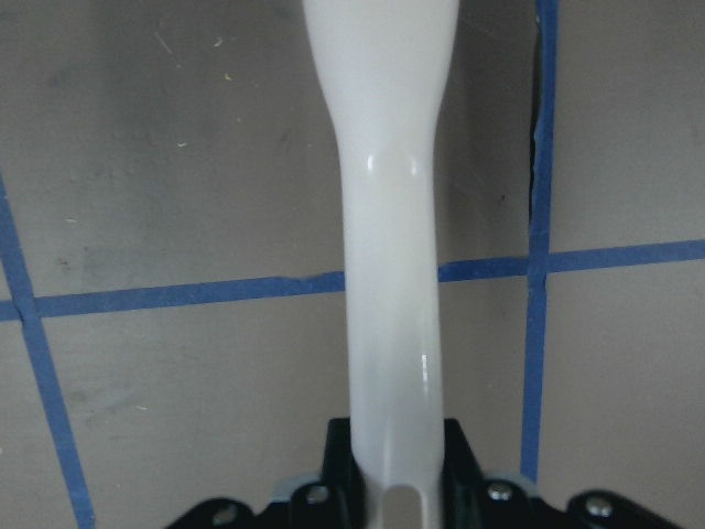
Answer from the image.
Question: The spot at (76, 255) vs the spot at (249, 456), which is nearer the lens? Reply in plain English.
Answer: The spot at (76, 255) is closer.

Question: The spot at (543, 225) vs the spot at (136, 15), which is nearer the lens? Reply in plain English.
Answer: The spot at (136, 15) is closer.

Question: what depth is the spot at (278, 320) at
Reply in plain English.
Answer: 24.2 centimeters from the camera.

